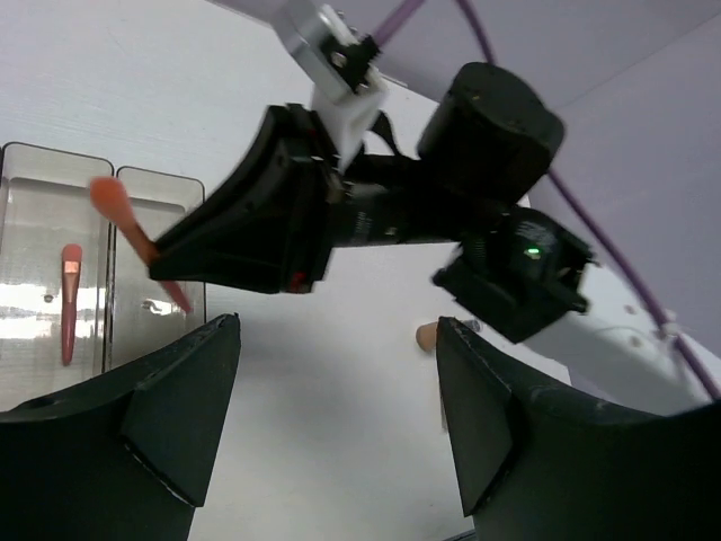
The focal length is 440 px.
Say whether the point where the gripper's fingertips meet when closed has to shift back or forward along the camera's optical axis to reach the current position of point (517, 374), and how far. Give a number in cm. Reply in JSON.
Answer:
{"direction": "back", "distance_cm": 5.7}

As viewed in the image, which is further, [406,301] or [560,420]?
[406,301]

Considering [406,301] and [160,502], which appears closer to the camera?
[160,502]

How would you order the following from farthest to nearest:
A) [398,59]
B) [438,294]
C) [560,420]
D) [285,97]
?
1. [398,59]
2. [438,294]
3. [285,97]
4. [560,420]

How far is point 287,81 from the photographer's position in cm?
61.7

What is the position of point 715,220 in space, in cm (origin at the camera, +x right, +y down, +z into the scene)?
(59.0, -8.8, 70.8)

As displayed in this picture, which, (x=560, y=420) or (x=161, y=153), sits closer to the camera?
(x=560, y=420)

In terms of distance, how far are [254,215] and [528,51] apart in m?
0.735

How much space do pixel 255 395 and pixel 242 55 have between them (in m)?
0.436

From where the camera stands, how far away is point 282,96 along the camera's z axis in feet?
1.981

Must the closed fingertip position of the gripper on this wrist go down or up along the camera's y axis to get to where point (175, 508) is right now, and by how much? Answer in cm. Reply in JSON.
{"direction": "down", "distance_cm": 3.5}

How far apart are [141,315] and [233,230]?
8.82 inches

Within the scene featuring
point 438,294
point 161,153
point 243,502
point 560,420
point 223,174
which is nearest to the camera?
point 560,420

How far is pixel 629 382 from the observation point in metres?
0.295

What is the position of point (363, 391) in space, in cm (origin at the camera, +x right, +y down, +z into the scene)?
(1.4, 14.3, 54.4)

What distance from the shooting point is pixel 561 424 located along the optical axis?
2.37 inches

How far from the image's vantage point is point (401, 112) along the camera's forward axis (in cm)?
75.2

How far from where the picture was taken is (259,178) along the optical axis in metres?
0.251

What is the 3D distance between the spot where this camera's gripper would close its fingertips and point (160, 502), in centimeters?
7.5

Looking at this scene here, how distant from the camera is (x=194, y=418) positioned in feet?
0.355

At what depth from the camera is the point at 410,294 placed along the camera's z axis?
2.092 feet

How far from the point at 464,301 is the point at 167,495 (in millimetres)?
235

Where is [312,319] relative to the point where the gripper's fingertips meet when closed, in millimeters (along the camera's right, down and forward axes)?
(-42, 37, 382)

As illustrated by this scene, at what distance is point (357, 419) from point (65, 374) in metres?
0.308

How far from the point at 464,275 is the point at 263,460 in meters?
0.299

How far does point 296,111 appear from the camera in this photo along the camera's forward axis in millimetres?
248

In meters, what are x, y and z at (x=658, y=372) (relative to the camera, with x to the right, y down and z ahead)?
(0.196, 0.062, 0.279)
